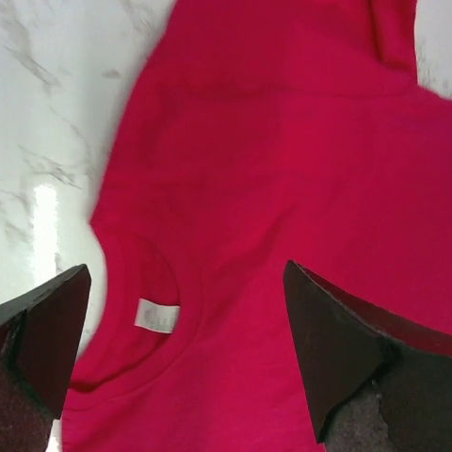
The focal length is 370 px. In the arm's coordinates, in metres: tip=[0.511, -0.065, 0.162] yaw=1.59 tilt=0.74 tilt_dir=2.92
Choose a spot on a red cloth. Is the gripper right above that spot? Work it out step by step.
Red cloth: pixel (281, 137)
Spot straight below the gripper: (148, 223)
Gap right in the picture ≈ 0.107 m
Gap up in the picture ≈ 0.066 m
Picture right, in the arm's axes = (cos(yaw), sin(yaw)) = (cos(1.59), sin(1.59)) = (-0.019, 1.000)
Picture up, in the arm's axes = (-sin(yaw), cos(yaw)) = (-1.000, -0.019)
Move = gap right × picture right + gap up × picture up = 0.107 × (-0.019, 1.000) + 0.066 × (-1.000, -0.019) = (-0.068, 0.106) m
Target = tip + move = (0.511, -0.065) + (-0.068, 0.106) = (0.443, 0.041) m
Distance to move = √((-0.068)² + 0.106²) = 0.126 m
Lined up (within 0.02 m)? 0.126 ≥ 0.02, so no
